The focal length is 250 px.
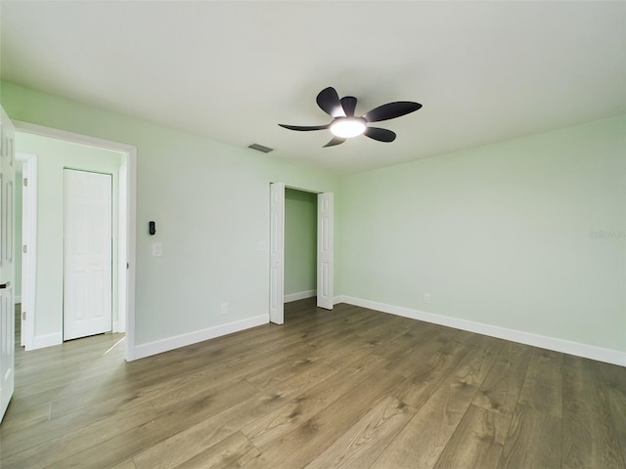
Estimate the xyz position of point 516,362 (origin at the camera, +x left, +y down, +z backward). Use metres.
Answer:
(-2.11, 1.32, -2.62)

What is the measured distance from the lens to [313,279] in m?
5.62

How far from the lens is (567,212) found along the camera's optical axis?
2.85m

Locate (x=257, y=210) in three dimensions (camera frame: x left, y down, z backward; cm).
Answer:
(80, -35, -368)

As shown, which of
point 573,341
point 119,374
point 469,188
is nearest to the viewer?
point 119,374

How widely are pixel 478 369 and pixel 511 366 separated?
36 cm

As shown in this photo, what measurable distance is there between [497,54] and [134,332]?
392 centimetres

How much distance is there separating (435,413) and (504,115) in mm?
2802

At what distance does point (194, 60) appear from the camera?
1.78m

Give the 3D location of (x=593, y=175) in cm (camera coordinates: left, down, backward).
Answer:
(-300, -63, -272)

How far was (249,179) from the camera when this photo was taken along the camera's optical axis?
11.8 feet

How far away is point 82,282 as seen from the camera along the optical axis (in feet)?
10.4

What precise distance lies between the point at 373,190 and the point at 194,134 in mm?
2975

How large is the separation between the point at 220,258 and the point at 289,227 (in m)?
2.13

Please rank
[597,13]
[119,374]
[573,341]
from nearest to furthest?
[597,13], [119,374], [573,341]

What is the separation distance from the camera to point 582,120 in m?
2.68

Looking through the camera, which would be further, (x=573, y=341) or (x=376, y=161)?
(x=376, y=161)

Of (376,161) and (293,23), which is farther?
(376,161)

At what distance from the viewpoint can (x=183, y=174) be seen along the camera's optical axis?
298cm

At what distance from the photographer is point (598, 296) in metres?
2.69

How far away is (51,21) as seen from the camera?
1470 millimetres

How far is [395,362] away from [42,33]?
12.2ft
